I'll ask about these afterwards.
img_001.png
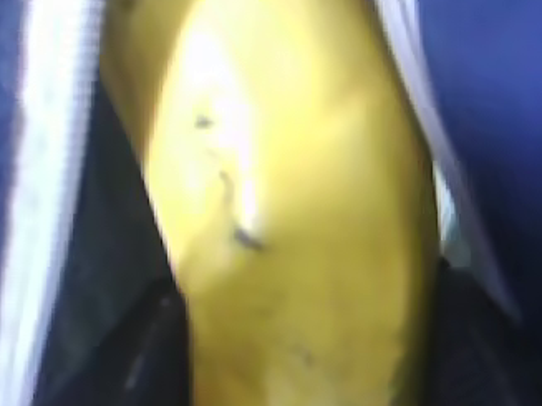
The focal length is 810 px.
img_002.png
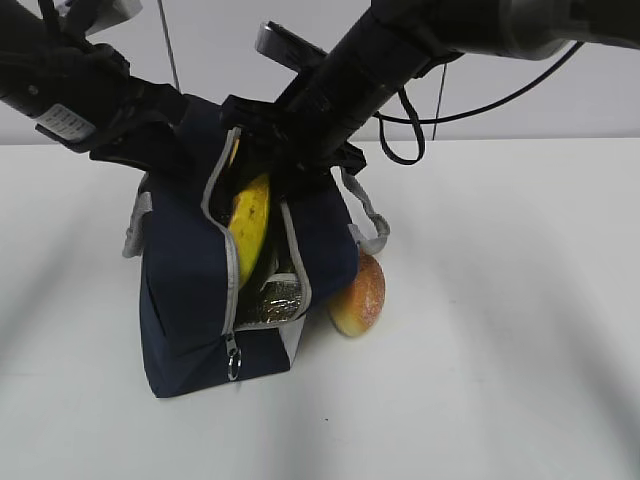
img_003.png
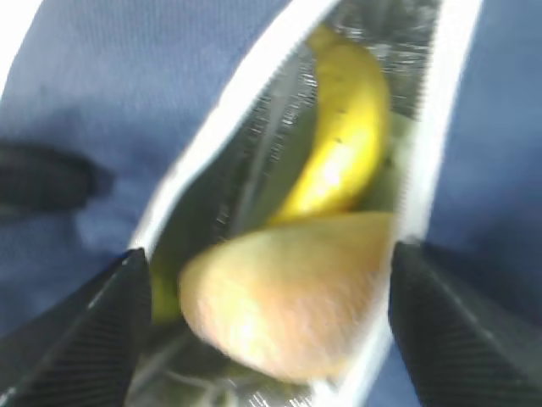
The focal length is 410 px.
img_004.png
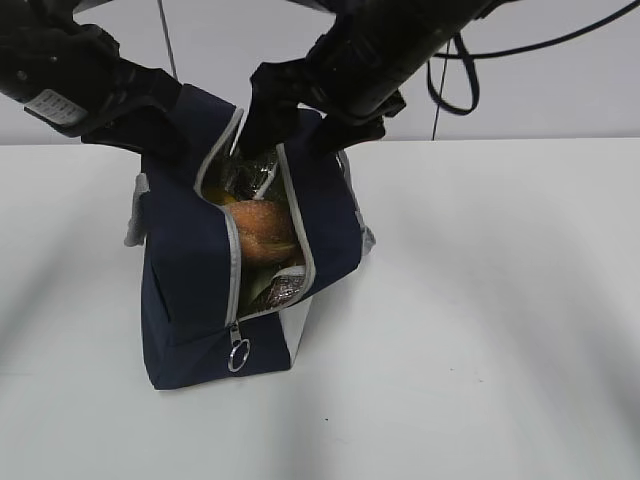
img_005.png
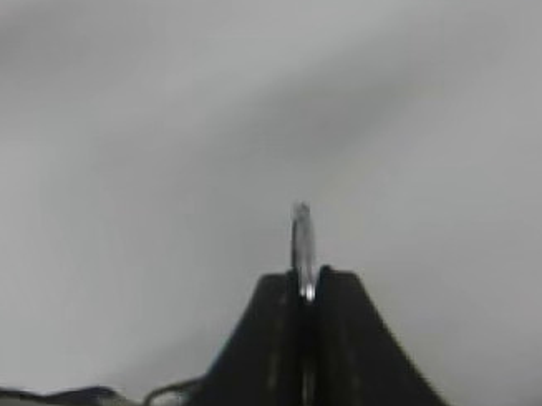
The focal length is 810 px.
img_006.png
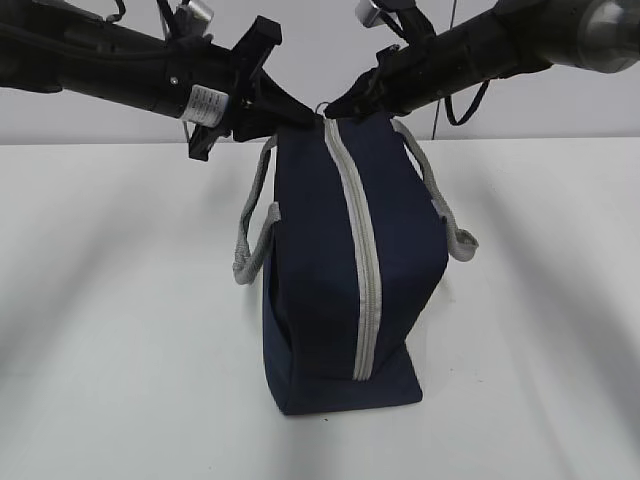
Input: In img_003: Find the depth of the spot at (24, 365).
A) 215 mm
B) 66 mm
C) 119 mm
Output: B
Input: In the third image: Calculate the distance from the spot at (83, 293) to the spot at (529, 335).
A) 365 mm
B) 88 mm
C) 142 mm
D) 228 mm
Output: B
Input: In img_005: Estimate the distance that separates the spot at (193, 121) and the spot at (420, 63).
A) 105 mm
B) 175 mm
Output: A
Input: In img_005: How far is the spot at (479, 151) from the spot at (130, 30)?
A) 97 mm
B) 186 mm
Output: B
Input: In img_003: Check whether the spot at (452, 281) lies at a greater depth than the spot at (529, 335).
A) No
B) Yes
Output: B
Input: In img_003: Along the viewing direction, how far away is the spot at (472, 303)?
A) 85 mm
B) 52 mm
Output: A
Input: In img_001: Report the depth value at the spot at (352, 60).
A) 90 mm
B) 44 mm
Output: A
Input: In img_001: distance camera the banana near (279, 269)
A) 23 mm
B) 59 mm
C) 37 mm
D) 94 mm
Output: D
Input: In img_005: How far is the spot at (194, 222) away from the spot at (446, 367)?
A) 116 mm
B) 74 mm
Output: A
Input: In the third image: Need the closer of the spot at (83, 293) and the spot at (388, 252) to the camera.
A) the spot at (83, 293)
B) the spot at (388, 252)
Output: A
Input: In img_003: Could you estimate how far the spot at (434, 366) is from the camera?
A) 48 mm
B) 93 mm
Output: B
